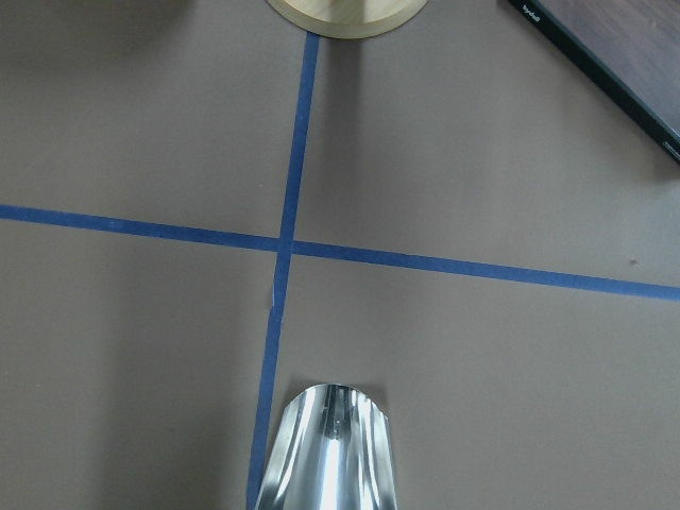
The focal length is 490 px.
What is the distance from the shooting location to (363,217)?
363mm

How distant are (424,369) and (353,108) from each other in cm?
20.0

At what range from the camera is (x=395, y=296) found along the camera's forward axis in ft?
1.188

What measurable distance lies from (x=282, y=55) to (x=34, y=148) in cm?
19.0

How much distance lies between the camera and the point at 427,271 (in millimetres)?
364

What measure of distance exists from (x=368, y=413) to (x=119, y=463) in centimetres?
17.9

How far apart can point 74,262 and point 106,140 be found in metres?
0.091

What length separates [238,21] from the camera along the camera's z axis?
36.3cm

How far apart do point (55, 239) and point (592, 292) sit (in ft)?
1.296

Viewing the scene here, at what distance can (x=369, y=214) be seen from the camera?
1.192 ft

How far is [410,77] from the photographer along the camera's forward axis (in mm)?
369

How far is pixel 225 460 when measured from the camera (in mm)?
350

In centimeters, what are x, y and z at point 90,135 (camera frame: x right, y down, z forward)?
(-18.0, -8.5, 35.3)

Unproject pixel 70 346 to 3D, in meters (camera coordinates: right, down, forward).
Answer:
(-0.191, 0.066, 0.347)

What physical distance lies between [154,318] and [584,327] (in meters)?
0.317

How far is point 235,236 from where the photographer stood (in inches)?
14.05

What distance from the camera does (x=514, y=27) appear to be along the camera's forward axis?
37.6 centimetres

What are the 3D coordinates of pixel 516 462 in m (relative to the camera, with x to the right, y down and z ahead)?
(0.129, 0.154, 0.362)
